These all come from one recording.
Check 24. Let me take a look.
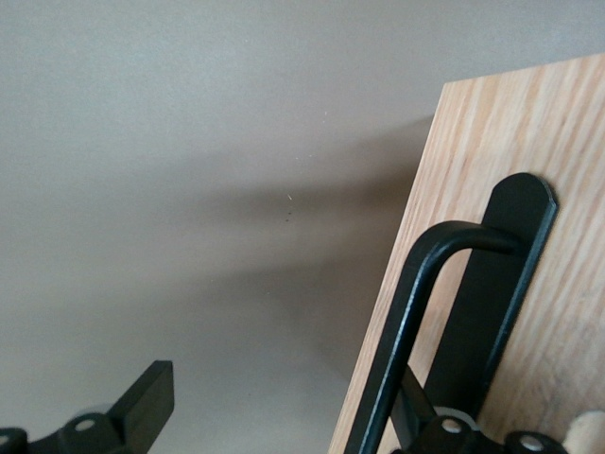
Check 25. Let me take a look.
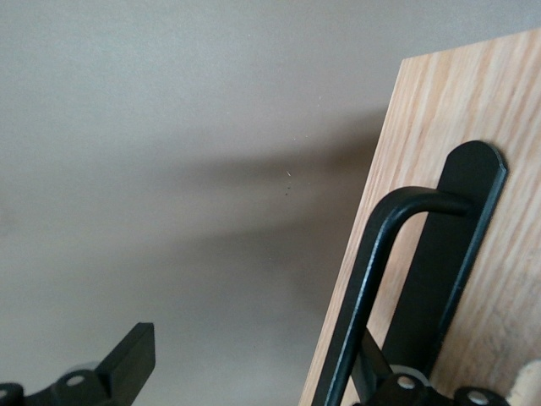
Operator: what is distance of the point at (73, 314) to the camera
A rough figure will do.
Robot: approx. 15 inches
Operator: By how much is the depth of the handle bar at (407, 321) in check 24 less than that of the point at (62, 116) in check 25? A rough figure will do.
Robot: 8 inches
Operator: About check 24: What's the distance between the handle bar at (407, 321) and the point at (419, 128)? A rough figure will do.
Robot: approx. 11 inches
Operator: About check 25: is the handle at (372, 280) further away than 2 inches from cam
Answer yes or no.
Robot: yes
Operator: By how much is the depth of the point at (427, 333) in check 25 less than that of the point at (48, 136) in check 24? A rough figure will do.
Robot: 7 inches
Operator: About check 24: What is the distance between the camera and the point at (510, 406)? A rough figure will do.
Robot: approx. 5 inches
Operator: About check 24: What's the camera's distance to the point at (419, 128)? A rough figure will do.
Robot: approx. 14 inches
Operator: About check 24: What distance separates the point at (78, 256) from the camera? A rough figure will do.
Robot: approx. 14 inches
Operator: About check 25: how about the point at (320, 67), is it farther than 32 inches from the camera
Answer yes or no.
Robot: no
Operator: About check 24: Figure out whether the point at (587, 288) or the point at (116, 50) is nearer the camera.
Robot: the point at (587, 288)
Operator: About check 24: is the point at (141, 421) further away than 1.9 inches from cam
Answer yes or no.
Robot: yes
